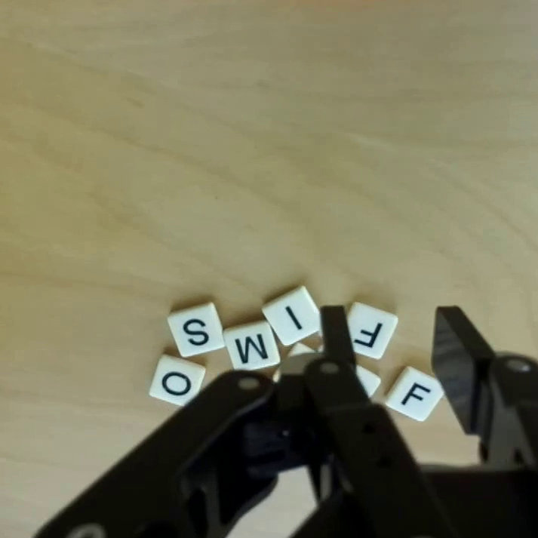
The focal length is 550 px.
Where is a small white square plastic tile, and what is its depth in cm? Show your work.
Location: (371, 323)
Edges: (360, 354), (376, 309)
Size in the image = sqrt((376 - 360)^2 + (354 - 309)^2) = 48 px
Real size ≈ 1.9 cm
Distance = focal length * real size / size in the image = 550 * 1.9 / 48 = 21.8 cm
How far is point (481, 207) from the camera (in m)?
0.201
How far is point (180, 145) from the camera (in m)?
0.193
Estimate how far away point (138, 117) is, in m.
0.190
